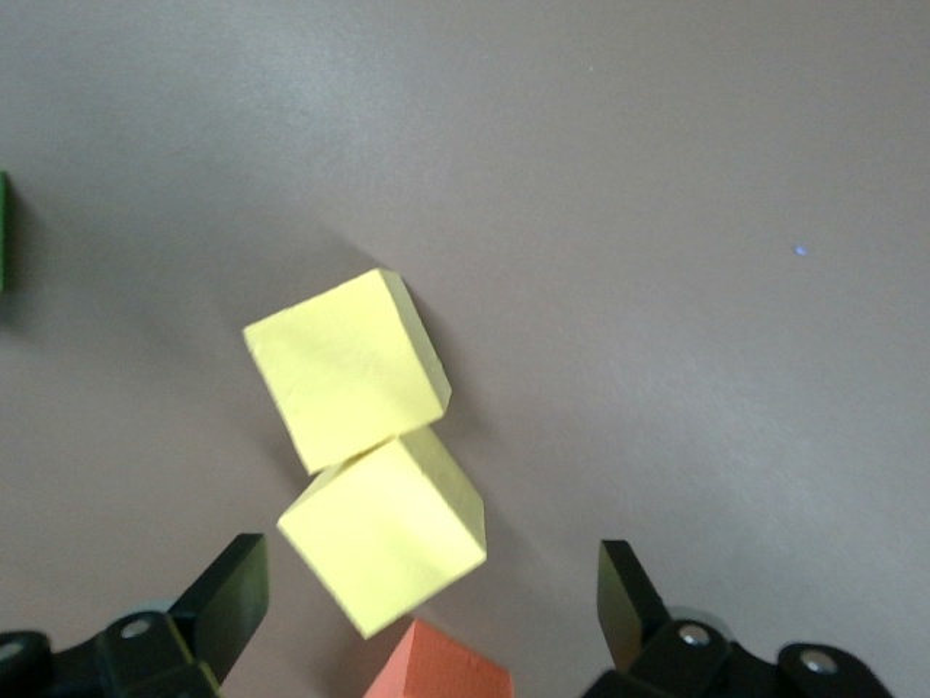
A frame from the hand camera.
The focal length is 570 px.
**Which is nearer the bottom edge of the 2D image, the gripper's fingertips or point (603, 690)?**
Point (603, 690)

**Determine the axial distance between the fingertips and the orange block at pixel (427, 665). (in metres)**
0.093

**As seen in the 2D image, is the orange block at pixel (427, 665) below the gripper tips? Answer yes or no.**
Yes

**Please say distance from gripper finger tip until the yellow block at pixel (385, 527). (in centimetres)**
6.0

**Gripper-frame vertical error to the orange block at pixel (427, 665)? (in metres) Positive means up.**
-0.093

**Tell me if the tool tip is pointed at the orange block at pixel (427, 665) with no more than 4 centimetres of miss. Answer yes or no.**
No

